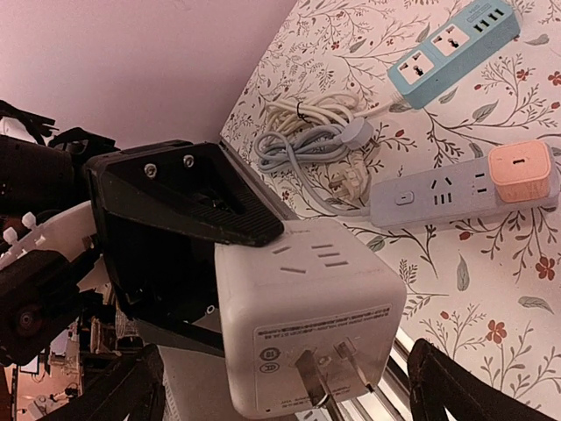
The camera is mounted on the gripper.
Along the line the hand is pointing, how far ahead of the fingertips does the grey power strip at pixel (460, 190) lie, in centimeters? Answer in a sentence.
Counting only the direction the gripper points, the grey power strip at pixel (460, 190) is ahead of the jaw tips by 13.4 cm.
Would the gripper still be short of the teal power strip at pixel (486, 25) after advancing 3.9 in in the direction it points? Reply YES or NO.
YES.
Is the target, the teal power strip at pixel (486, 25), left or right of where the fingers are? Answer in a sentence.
Aligning the TCP with the teal power strip at pixel (486, 25) requires a shift to the right.
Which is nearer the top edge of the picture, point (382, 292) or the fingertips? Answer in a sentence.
Point (382, 292) is nearer the top of the picture than the fingertips.
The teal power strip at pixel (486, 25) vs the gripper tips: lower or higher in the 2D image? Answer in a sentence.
The teal power strip at pixel (486, 25) is higher in the 2D image.
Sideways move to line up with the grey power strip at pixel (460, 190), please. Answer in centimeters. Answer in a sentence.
The TCP must translate sideways to align with the grey power strip at pixel (460, 190), by 14.3 cm to the right.
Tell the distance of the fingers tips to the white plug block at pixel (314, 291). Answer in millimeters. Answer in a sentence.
Measured from the fingertips, the white plug block at pixel (314, 291) is 35 mm away.
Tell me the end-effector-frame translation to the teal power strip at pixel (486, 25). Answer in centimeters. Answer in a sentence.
The TCP reaches the teal power strip at pixel (486, 25) after a tool-frame translation of 19.9 cm to the right, 16.3 cm up and 19.7 cm forward.
